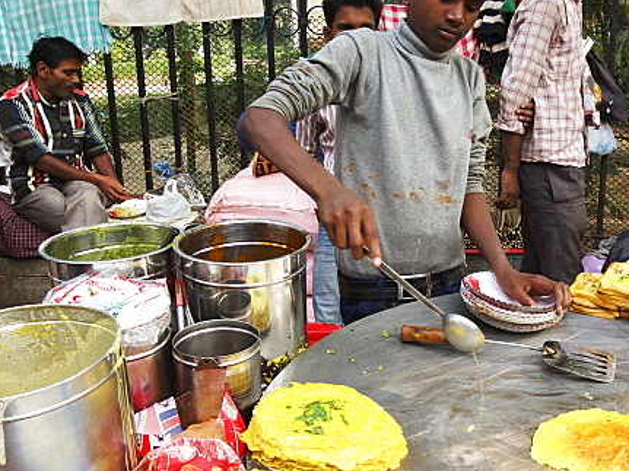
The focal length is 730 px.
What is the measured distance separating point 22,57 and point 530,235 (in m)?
3.50

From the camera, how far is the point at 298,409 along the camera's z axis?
4.96ft

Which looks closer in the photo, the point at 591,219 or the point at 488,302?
the point at 488,302

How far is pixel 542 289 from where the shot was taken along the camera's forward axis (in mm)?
2066

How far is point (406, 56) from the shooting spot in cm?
223

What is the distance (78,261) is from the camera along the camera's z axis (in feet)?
6.23

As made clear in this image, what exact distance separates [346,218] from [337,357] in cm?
40

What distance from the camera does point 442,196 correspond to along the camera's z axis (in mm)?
2314

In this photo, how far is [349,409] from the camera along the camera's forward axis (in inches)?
60.5

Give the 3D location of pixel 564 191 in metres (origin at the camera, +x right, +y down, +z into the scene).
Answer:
(1.26, -0.22, 3.60)

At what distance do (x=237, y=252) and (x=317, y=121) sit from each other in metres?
1.19

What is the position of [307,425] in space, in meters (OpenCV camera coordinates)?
(-0.01, 0.37, 1.45)

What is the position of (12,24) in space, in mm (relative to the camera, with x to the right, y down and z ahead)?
(-1939, -1373, 4977)

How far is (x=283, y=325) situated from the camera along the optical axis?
188 cm

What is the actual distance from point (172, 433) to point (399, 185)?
3.51ft

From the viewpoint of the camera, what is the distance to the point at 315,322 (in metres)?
2.46

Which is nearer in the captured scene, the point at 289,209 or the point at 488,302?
the point at 488,302

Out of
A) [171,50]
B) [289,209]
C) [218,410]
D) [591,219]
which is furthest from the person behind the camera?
[591,219]

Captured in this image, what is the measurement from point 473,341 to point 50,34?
410 cm

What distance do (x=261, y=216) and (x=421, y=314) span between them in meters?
1.01

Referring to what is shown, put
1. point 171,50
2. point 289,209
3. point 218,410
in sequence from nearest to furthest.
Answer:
point 218,410
point 289,209
point 171,50

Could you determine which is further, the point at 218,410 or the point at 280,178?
the point at 280,178

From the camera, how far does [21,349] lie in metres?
1.52
